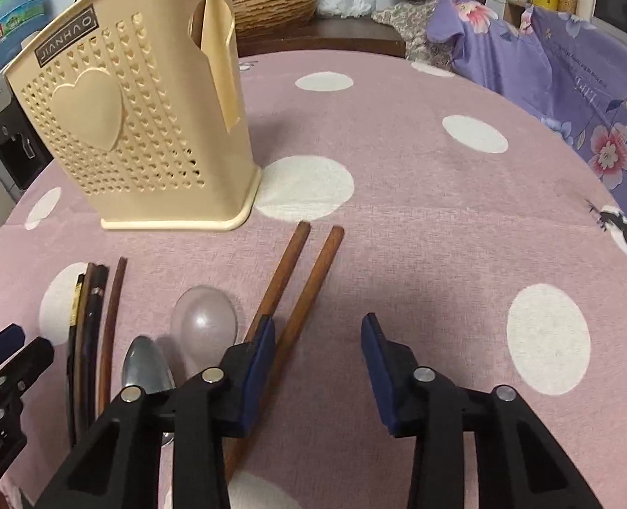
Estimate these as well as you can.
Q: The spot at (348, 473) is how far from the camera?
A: 9.0 cm
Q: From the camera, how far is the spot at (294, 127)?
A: 23.6 cm
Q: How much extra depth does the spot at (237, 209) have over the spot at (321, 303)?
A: 3.0 cm
